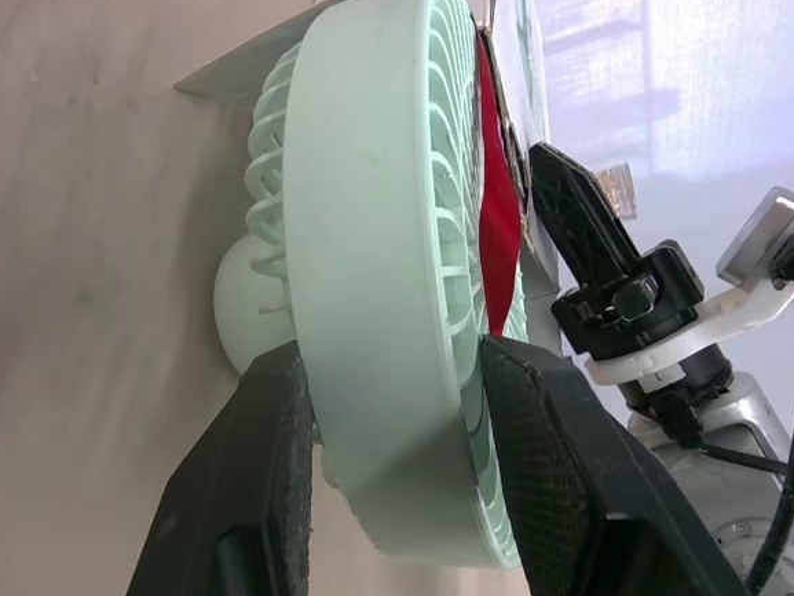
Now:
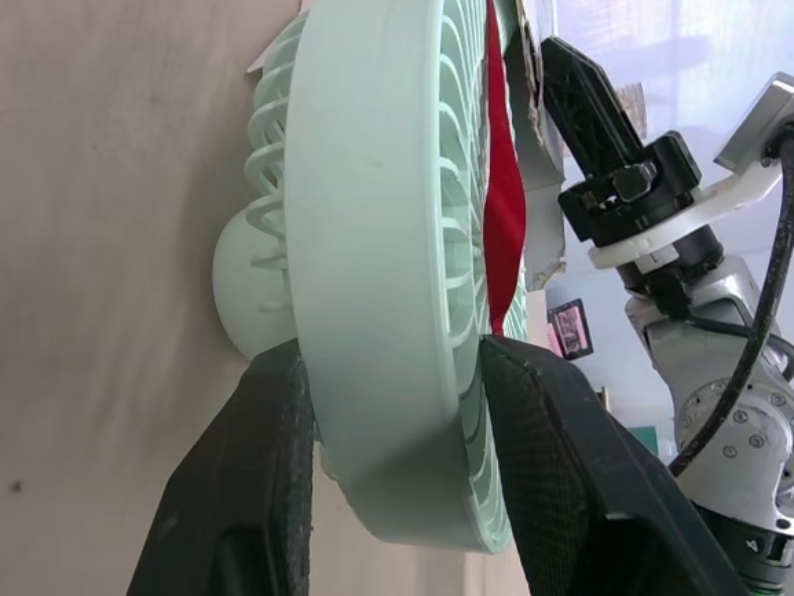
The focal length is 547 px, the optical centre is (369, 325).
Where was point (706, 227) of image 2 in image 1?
[714, 346]
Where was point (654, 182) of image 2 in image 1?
[656, 299]
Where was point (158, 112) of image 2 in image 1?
[87, 294]
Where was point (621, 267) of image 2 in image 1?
[622, 385]
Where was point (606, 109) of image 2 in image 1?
[599, 216]
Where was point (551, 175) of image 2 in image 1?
[545, 285]
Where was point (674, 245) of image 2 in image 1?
[680, 364]
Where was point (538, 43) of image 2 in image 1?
[525, 148]
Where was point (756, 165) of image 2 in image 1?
[766, 284]
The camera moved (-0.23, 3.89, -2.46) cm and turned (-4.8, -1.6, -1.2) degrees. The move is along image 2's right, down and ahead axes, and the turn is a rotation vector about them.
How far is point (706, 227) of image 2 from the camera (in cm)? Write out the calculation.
Same point in image 1: (714, 346)
Lens distortion: small
Without the rotation = (714, 346) rotated by (4.8, 1.6, 1.2) degrees = (736, 308)
Shift in y = 308 - 227 = 81 px
Pixels from centre = 308 - 325 = -17 px
Depth = (focal length · move down - pixels from centre · move ahead) / shift = (547 · 3.89 - (-17) · (-2.46)) / 81 = (2127.83 - 41.82) / 81 = 2086.01 / 81 = 25.8 cm
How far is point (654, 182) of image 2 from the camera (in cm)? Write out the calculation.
Same point in image 1: (656, 299)
Lens distortion: small
Without the rotation = (656, 299) rotated by (4.8, 1.6, 1.2) degrees = (679, 258)
Shift in y = 258 - 182 = 76 px
Pixels from centre = 258 - 325 = -67 px
Depth = (focal length · move down - pixels from centre · move ahead) / shift = (547 · 3.89 - (-67) · (-2.46)) / 76 = (2127.83 - 164.82) / 76 = 1963.01 / 76 = 25.8 cm
